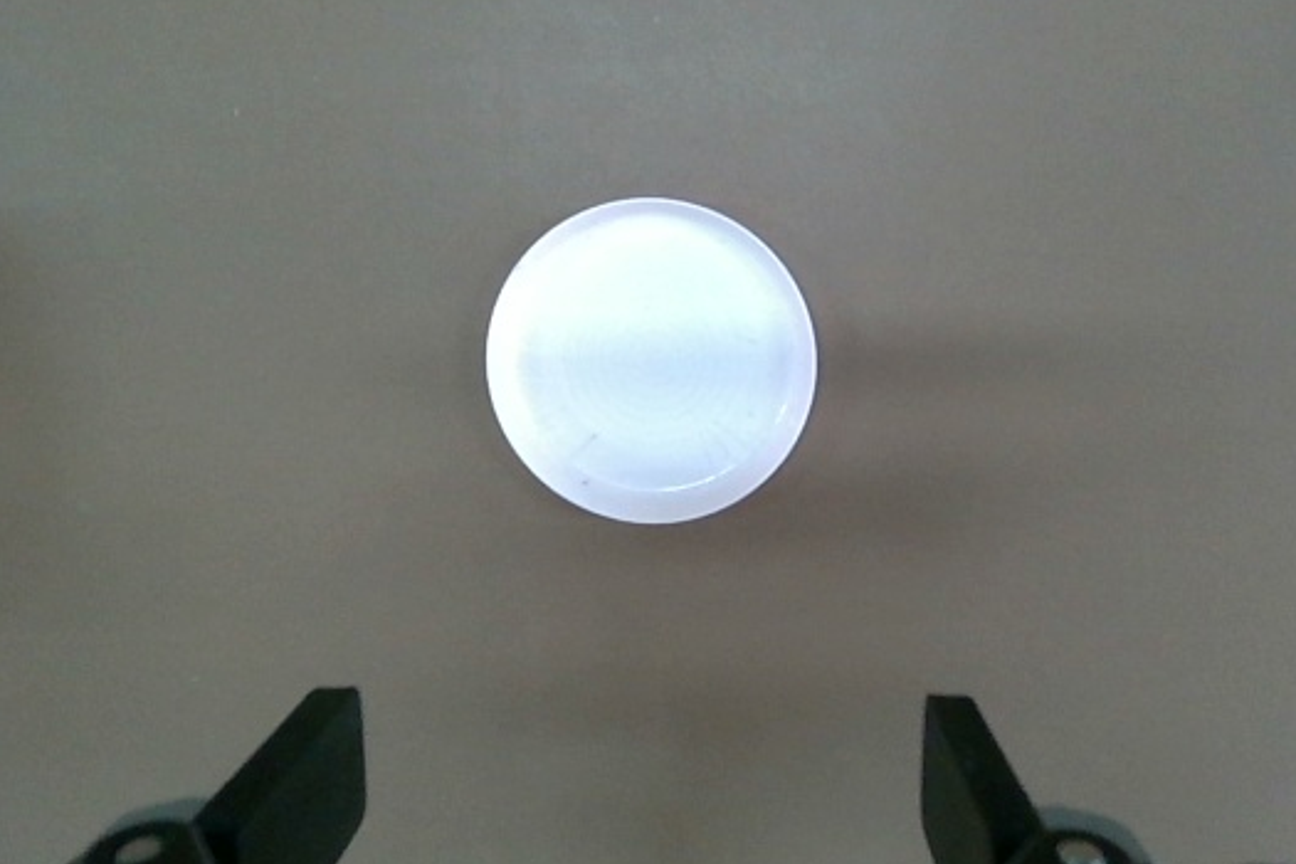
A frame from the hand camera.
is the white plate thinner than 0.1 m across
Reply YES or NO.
NO
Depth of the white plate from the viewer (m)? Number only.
0.551
